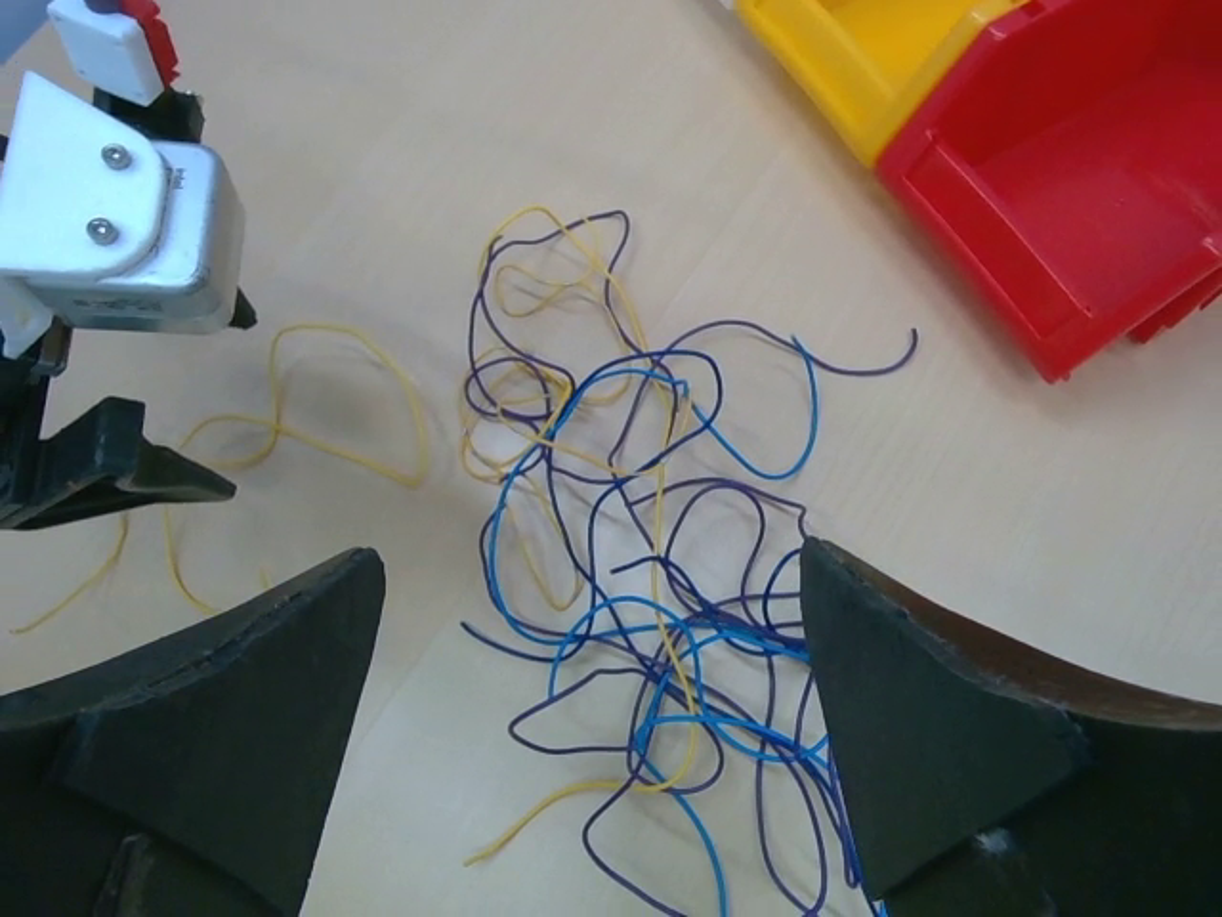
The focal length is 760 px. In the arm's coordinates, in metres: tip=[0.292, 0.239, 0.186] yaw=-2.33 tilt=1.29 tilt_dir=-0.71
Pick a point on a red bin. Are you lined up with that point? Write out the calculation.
Red bin: at (1070, 155)
Spot straight below the gripper: (676, 675)
Offset right in the image: about 0.188 m
Offset up in the image: about 0.219 m
Image right, in the arm's axes = (cos(yaw), sin(yaw)) = (cos(-2.33), sin(-2.33)) = (-0.688, -0.725)
Image up, in the arm's axes = (-sin(yaw), cos(yaw)) = (0.725, -0.688)
Move = offset right * image right + offset up * image up = 0.188 * (-0.688, -0.725) + 0.219 * (0.725, -0.688) = (0.029, -0.287) m
New position = tip + move = (0.292, 0.239) + (0.029, -0.287) = (0.321, -0.048) m
Length of the move = sqrt(0.029^2 + (-0.287)^2) = 0.288 m
Lined up (within 0.02 m)? 0.288 >= 0.02, so no
